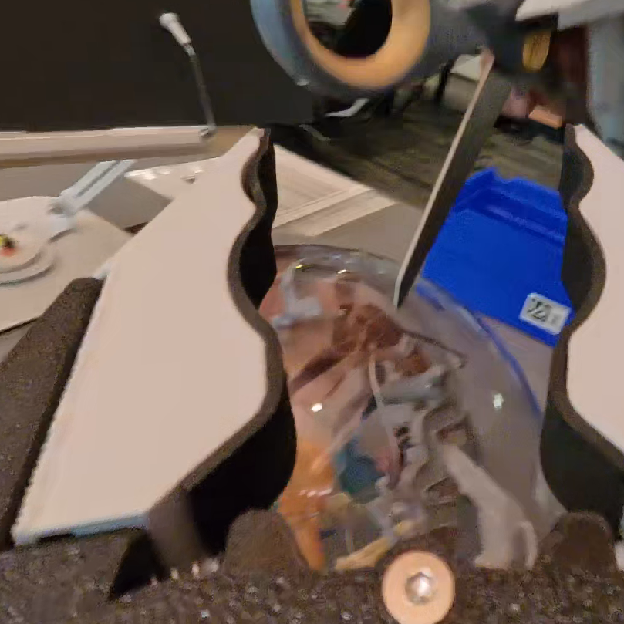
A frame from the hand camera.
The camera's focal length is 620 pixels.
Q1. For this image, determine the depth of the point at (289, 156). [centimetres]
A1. around 91.8 cm

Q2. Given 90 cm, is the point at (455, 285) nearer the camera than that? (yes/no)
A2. yes

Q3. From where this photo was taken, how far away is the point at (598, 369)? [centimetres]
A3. around 7.4 cm

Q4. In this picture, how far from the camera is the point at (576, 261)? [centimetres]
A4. around 9.7 cm

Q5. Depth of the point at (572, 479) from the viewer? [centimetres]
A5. around 7.5 cm

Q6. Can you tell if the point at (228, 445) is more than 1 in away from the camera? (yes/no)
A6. yes

